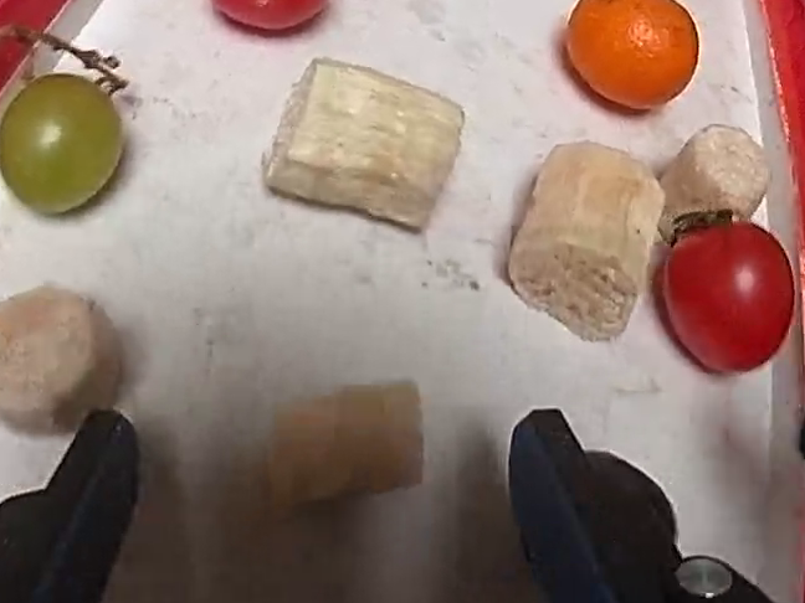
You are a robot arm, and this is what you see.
If the beige fruit chunk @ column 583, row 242 tows the green grape @ column 59, row 148 behind it, which way is the pair heading in the image, right or left? -> right
If the beige fruit chunk started tipping sideways toward the green grape @ column 59, row 148, which side of the beige fruit chunk, right or left as the camera sees it, would need a brace? -> left
